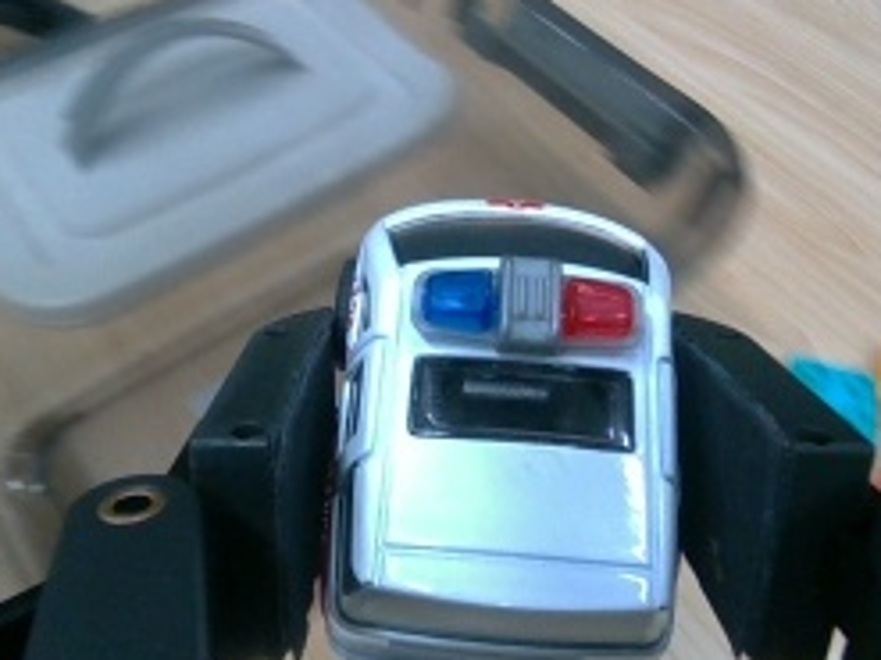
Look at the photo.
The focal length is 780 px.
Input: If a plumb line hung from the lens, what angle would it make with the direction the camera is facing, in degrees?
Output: around 35°
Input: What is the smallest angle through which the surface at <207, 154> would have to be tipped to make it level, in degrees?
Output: around 1°
